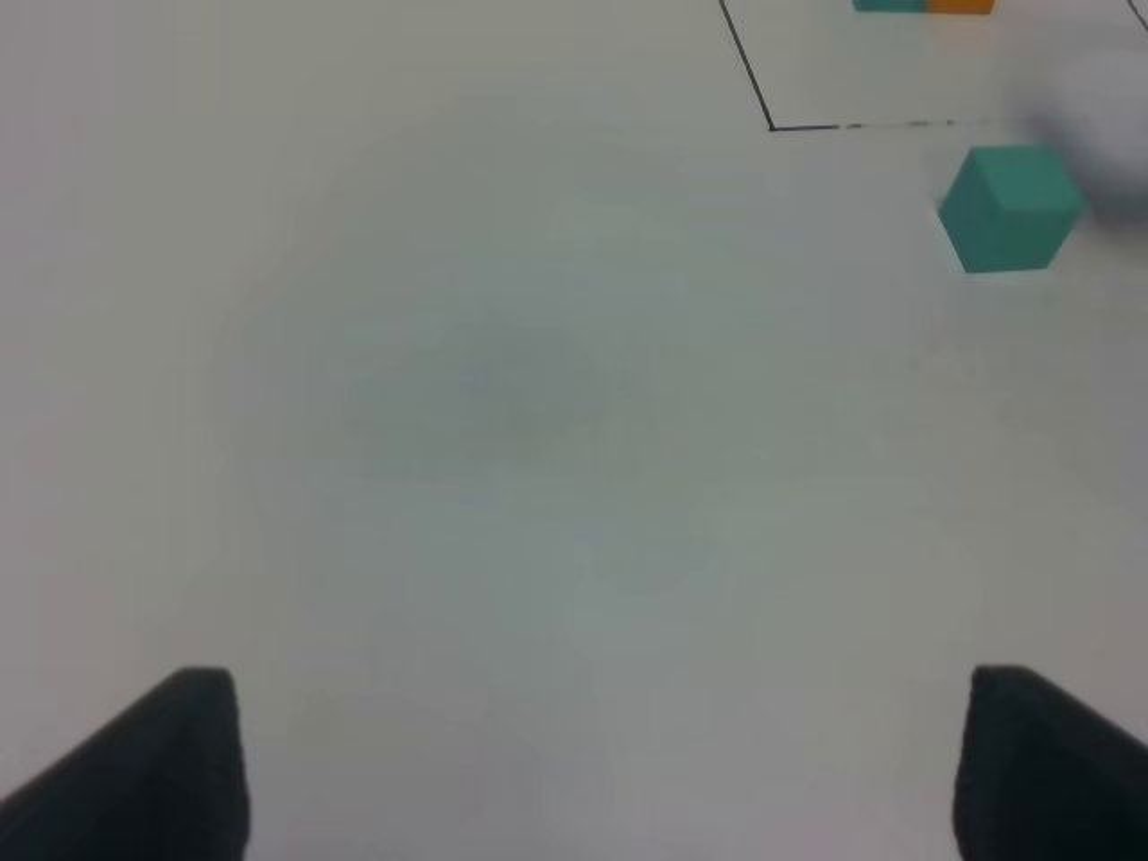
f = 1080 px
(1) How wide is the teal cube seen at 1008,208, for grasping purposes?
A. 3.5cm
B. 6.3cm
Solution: B
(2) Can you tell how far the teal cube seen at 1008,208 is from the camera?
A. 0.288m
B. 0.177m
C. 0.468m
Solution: C
